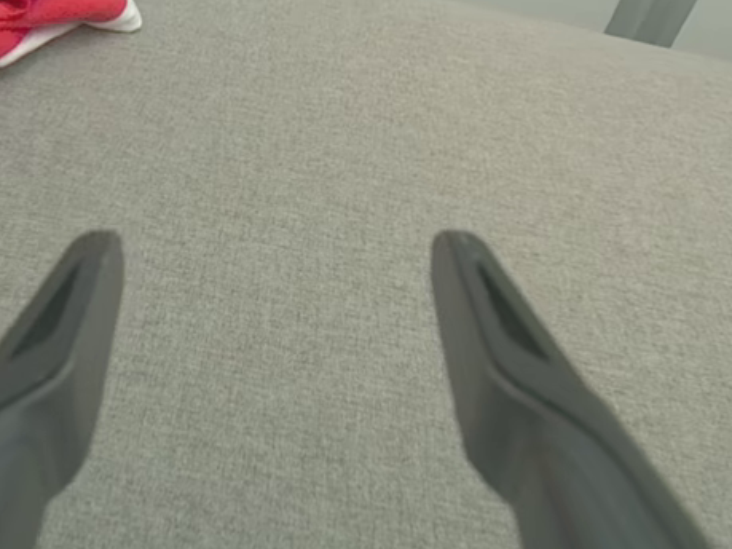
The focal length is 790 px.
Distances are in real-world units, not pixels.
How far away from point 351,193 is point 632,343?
0.113 m

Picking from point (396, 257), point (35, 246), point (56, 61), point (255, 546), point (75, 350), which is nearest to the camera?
point (75, 350)

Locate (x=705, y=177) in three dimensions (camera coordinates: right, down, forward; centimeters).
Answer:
(15.4, -4.5, 38.2)

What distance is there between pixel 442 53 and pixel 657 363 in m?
0.208

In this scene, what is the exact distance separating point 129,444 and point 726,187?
0.295 metres

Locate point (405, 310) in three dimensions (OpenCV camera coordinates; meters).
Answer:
(0.013, 0.012, 0.273)

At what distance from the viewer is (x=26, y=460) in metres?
0.074

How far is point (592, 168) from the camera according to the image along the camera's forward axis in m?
0.364

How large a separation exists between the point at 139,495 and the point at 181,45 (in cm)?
23.4

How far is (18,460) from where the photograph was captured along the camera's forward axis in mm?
72

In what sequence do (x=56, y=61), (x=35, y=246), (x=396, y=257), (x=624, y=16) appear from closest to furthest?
(x=35, y=246)
(x=396, y=257)
(x=56, y=61)
(x=624, y=16)

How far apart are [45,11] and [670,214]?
28.1 centimetres

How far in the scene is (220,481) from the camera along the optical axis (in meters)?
0.216

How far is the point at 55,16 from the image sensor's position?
1.049 feet

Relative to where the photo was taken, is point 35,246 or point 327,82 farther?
point 327,82

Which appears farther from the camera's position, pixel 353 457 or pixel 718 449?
pixel 718 449

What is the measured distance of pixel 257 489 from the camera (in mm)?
218

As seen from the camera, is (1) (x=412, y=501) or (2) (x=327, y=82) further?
(2) (x=327, y=82)

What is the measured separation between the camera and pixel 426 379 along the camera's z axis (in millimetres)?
256

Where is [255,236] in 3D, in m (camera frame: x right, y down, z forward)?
(-0.039, -0.014, 0.278)

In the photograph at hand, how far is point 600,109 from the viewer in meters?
0.414

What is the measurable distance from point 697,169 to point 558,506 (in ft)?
1.134

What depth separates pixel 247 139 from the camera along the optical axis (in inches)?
12.48
